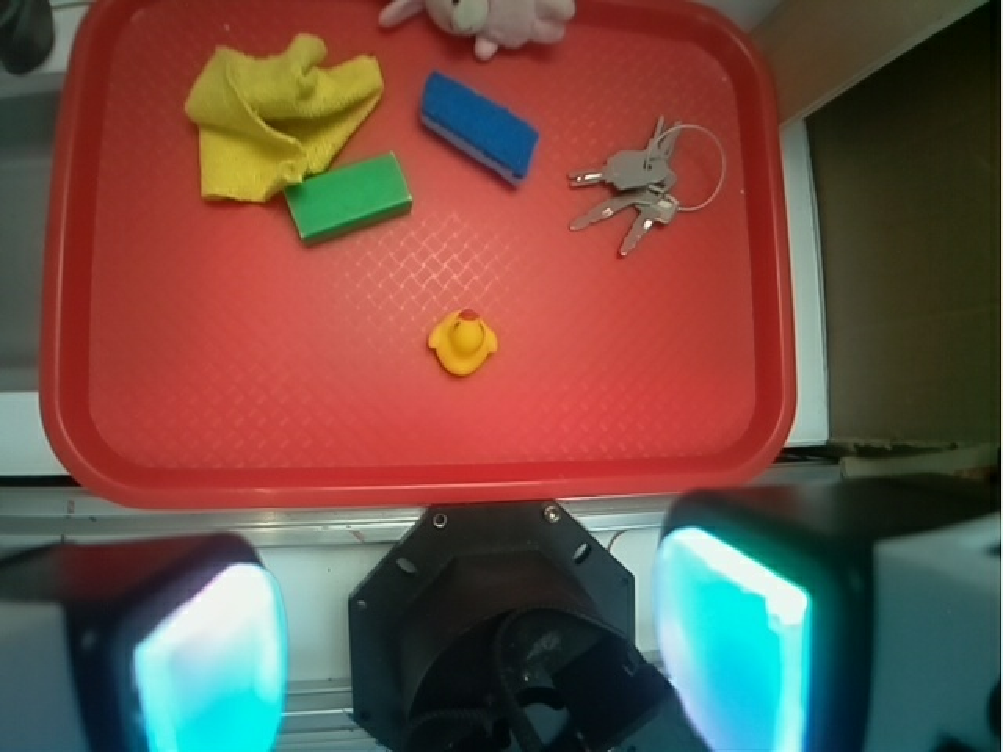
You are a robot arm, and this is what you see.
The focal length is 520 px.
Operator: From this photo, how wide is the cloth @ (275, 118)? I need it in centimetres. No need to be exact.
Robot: 6 cm
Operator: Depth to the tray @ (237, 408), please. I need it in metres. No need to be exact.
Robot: 0.26 m
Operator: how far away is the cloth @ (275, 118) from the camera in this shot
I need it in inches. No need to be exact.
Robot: 9 in
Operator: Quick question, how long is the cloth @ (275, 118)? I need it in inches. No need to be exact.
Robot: 4 in
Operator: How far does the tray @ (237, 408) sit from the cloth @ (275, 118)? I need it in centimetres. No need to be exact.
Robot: 14 cm
